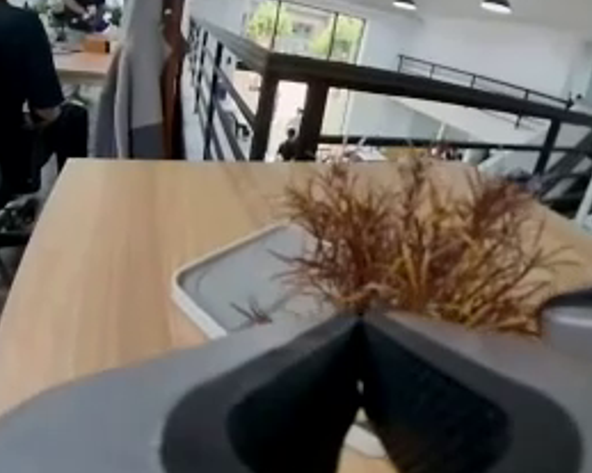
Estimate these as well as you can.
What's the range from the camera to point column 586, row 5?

3500 mm

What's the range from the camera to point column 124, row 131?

929 mm

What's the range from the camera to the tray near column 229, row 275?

453 mm

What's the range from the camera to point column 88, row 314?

384 mm

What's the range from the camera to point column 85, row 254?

462 mm

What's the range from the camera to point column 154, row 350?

367 mm

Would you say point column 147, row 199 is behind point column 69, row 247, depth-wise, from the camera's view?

yes

